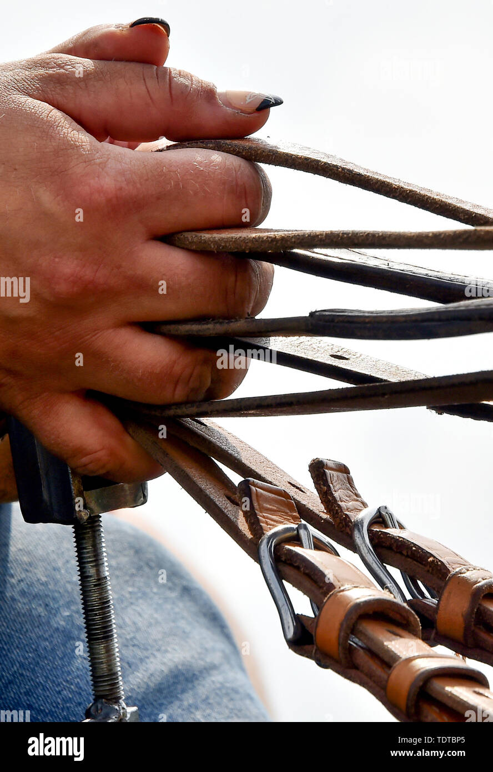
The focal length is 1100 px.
[request] Does the stitched leather loop at pixel <350, 613> fit in 0.052 metres of space side to side?
[reply] Yes
[request] will need to grip the threaded metal screw at pixel <98, 611>, how wide is it
Use m. Just the number.
[reply] 0.009
[request] Which of these two is further from the camera: the threaded metal screw at pixel <98, 611>, the metal buckle at pixel <275, 578>?
[reply] threaded metal screw
[request] How far apart are the stitched leather loop at pixel <350, 613> and the metal buckle at pixel <275, 578> in real space, point to point? Use m. Just the number.
[reply] 0.023
